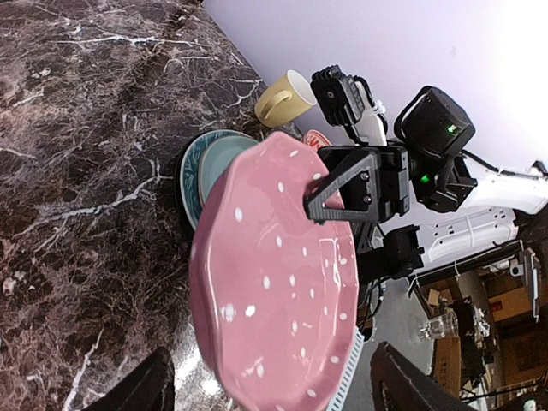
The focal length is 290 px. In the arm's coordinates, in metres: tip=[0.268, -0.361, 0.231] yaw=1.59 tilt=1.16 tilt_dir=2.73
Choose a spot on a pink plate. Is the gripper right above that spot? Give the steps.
Pink plate: pixel (275, 273)
Going straight down, the gripper lands at: (224, 363)
Error right in the image ≈ 0.051 m
Error up in the image ≈ 0.059 m
Image right, in the arm's axes = (cos(yaw), sin(yaw)) = (cos(1.59), sin(1.59)) = (-0.019, 1.000)
Image up, in the arm's axes = (-sin(yaw), cos(yaw)) = (-1.000, -0.019)
Move = error right · image right + error up · image up = 0.051 · (-0.019, 1.000) + 0.059 · (-1.000, -0.019) = (-0.060, 0.050) m
Target = tip + move = (0.268, -0.361) + (-0.060, 0.050) = (0.208, -0.311) m
Length of the move = √((-0.060)² + 0.050²) = 0.078 m
Lined up (within 0.02 m)? 0.078 ≥ 0.02, so no
